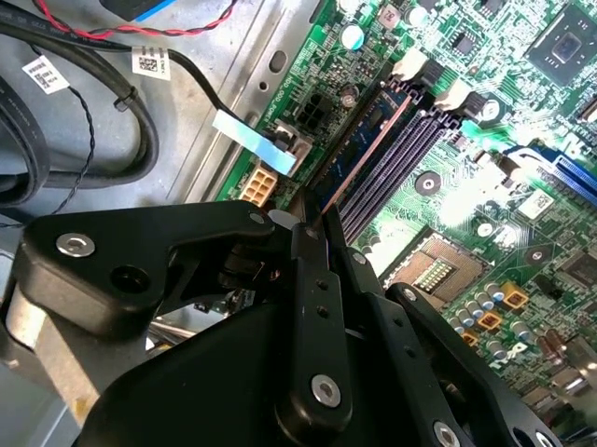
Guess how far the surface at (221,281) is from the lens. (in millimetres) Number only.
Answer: 106
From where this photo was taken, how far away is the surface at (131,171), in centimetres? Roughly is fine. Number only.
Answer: 18
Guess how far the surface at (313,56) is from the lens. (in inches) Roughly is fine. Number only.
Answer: 6
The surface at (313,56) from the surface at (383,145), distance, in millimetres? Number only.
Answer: 47
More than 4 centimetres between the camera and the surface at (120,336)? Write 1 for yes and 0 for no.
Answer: 1
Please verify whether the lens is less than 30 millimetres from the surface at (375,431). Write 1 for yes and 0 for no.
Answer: 0
